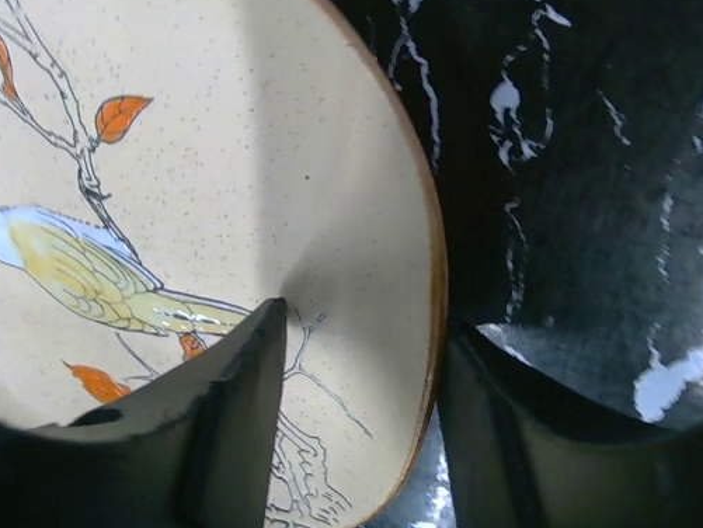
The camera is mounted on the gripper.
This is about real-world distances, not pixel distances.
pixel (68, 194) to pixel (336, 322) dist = 8.8cm
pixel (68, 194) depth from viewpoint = 16.1cm
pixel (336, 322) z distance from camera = 14.4cm
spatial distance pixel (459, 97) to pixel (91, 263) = 12.0cm
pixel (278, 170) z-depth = 12.9cm
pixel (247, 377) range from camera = 10.2cm
